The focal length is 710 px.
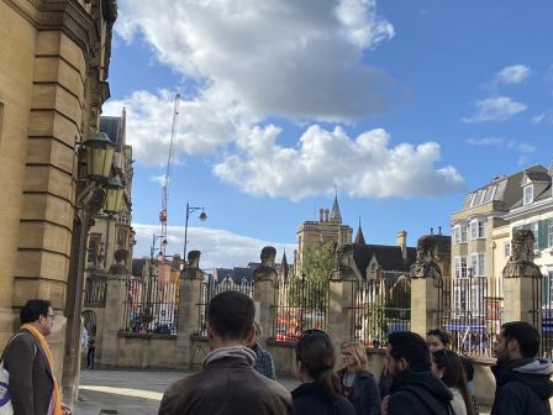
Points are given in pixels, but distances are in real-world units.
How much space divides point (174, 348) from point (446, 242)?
54442 millimetres

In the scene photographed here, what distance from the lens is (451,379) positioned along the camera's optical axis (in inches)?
218

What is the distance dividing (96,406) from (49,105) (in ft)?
19.7

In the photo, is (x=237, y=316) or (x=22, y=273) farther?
(x=22, y=273)

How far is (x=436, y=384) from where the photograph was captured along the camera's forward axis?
3949 millimetres

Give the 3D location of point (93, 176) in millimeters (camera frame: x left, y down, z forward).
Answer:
(3232, -555, 12427)

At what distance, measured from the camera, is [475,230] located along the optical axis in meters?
50.8

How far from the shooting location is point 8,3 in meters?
10.1

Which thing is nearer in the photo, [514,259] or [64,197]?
[64,197]

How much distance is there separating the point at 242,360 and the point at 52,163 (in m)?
8.21

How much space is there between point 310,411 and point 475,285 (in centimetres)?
1720

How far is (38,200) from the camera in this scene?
10.6m

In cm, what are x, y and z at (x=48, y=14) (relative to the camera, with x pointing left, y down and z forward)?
(356, -302, 1099)

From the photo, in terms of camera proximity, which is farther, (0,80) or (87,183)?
(87,183)

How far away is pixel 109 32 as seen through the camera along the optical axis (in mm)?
18994

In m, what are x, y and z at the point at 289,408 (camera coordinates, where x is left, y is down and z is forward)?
(-0.06, 0.96, 3.39)

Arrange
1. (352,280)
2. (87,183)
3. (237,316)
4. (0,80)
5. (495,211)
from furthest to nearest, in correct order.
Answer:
1. (495,211)
2. (352,280)
3. (87,183)
4. (0,80)
5. (237,316)

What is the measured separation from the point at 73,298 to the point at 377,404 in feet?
31.9

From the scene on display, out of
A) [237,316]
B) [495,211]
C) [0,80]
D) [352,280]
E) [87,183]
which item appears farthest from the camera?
[495,211]

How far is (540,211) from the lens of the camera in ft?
140

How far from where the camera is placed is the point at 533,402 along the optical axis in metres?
4.73

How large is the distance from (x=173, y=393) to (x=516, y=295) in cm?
1303

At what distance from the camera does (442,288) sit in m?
18.8
